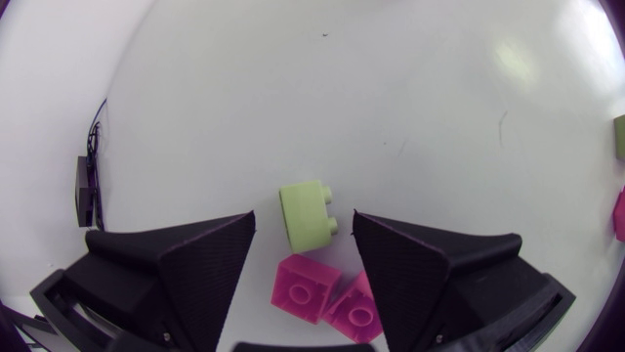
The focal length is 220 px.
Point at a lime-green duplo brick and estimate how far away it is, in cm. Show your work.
Pixel: (307, 196)
Edge pixels: (284, 220), (326, 212)
Size in pixels = sqrt((326 - 284)^2 + (220 - 212)^2) = 43 px
Actual size ≈ 1.9 cm
Distance from the camera = focal length * actual size / size in pixels = 220 * 1.9 / 43 = 9.7 cm
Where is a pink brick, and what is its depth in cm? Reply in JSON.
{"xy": [307, 279], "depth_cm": 10.7}
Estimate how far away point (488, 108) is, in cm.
8.6
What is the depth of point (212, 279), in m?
0.062
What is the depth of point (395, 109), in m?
0.111
